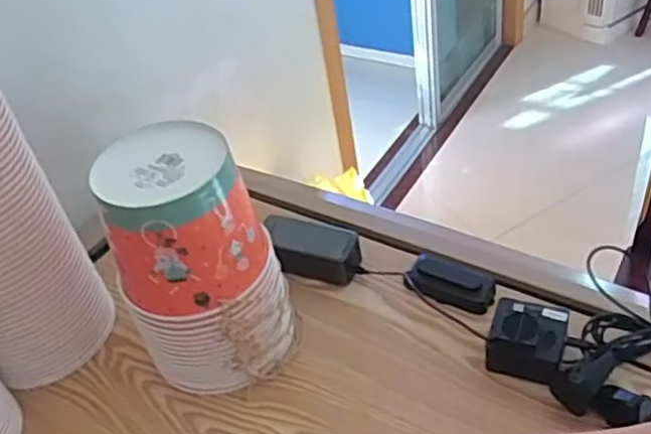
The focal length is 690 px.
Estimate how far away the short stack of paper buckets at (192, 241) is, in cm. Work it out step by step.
Opposite edges: (137, 129), (247, 386)
Actual size ≈ 29.1 cm
Size in pixels = √((247 - 137)² + (386 - 129)²) = 280 px
Depth = focal length · actual size / size in pixels = 690 · 29.1 / 280 = 71.7 cm
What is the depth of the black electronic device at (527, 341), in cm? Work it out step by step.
Opposite edges: (535, 303), (516, 378)
Actual size ≈ 8.2 cm
Size in pixels = √((535 - 516)² + (378 - 303)²) = 77 px
Depth = focal length · actual size / size in pixels = 690 · 8.2 / 77 = 73.5 cm
